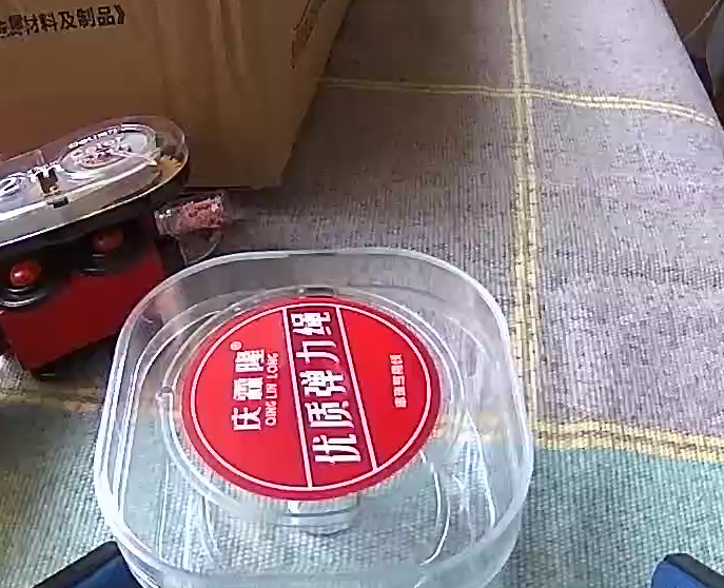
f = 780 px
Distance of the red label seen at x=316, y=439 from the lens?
0.116 m

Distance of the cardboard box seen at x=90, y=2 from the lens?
0.187 m

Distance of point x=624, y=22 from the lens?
0.338 m

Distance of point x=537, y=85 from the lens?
0.290 m

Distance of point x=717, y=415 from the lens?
0.176 m

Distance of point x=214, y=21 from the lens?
0.190 m

